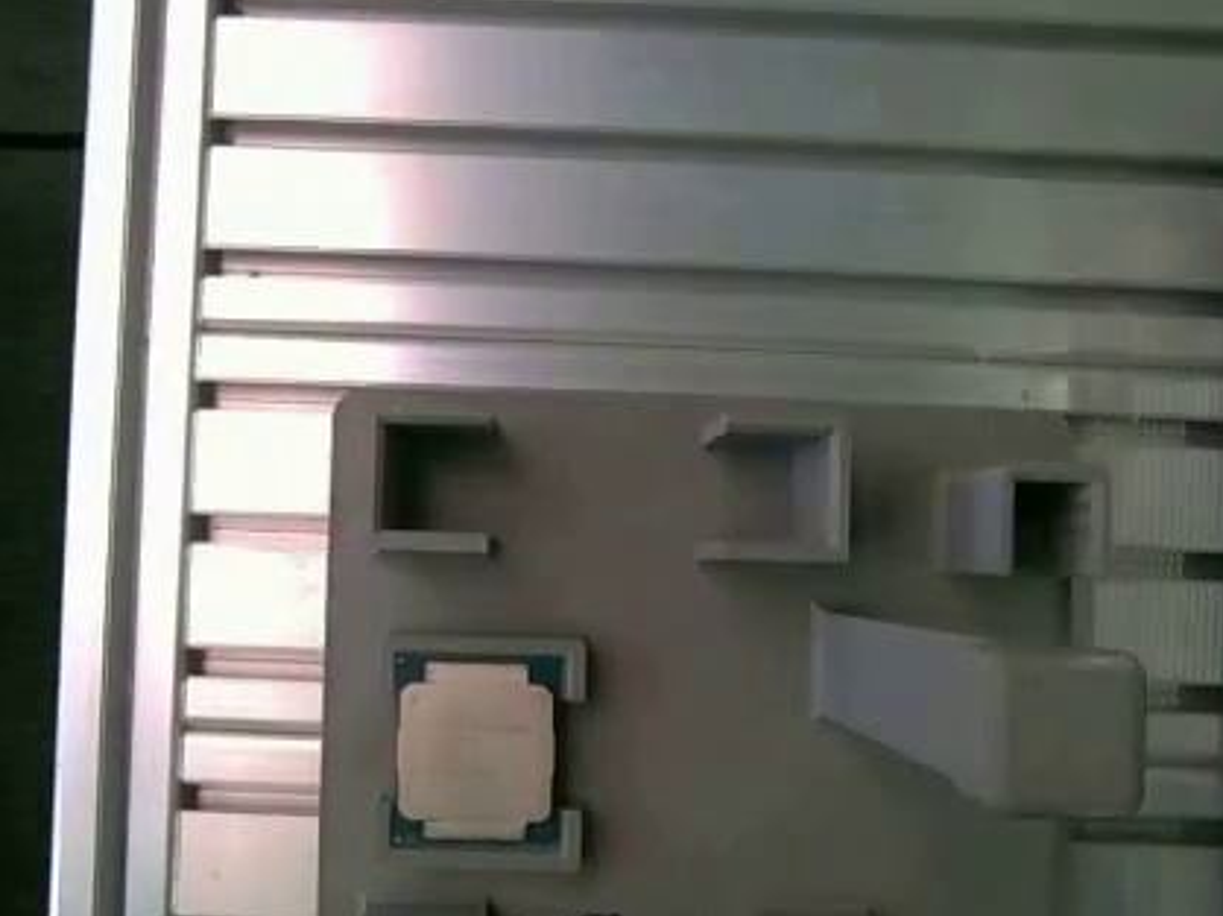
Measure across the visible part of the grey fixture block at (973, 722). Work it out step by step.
Actual size ≈ 2.7 cm
Edge pixels: (963, 790), (986, 640)
Size in the image = √((986 − 963)² + (790 − 640)²) = 152 px
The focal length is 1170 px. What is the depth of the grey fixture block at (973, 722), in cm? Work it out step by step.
Depth = focal length × actual size / size in the image = 1170 × 2.7 / 152 = 20.8 cm
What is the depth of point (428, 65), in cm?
35.0
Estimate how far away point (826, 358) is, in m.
0.35
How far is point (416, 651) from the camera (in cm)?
32.7
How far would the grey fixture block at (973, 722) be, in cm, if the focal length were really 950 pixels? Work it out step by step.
Depth = focal length × actual size / size in the image = 950 × 2.7 / 152 = 16.9 cm
